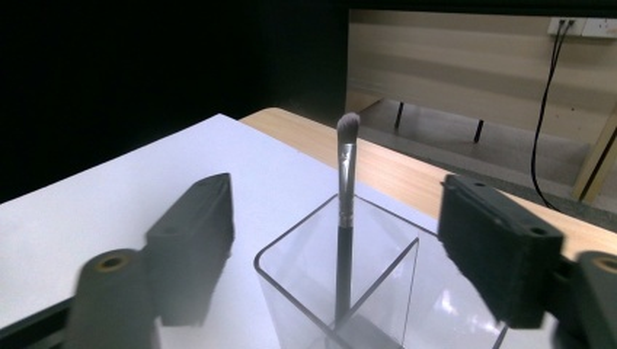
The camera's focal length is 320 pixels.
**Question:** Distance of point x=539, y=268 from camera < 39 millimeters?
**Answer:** No.

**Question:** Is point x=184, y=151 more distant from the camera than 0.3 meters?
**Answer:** Yes.

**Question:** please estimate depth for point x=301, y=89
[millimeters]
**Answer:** 1074 millimeters from the camera.

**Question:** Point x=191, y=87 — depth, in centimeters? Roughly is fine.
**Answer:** Approximately 76 centimeters.

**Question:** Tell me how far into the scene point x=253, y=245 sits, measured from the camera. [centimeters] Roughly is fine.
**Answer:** I'd estimate 27 centimeters.

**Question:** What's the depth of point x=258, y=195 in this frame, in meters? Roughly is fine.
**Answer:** It's 0.32 meters away.

